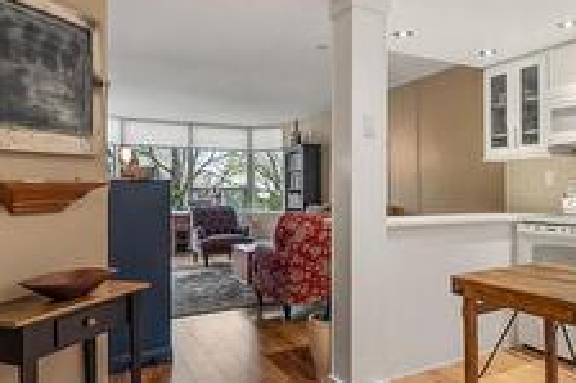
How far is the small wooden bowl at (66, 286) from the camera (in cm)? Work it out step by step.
Edge pixels: (23, 288), (113, 273)
True size: about 34.0 cm
Size in the image = sqrt((113 - 23)^2 + (288 - 273)^2) = 91 px
Focal length: about 490 px
Depth = focal length * true size / size in the image = 490 * 34.0 / 91 = 183.1 cm
